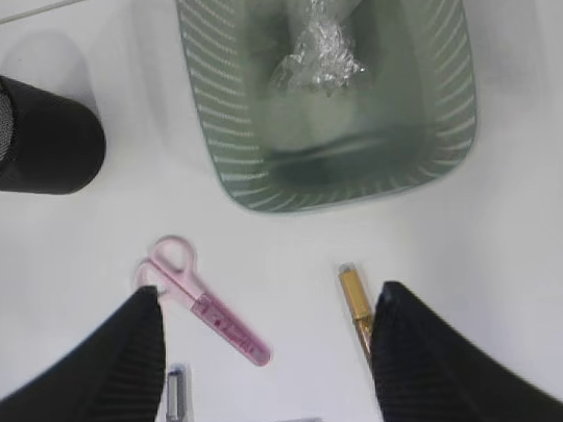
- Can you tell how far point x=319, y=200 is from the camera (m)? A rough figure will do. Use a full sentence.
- In this image, the depth of point x=319, y=200 is roughly 0.33 meters.
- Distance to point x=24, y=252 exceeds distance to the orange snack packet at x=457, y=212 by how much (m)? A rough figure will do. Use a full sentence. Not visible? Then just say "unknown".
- unknown
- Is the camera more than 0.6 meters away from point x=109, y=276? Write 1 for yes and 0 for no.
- 0
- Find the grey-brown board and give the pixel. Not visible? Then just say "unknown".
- unknown
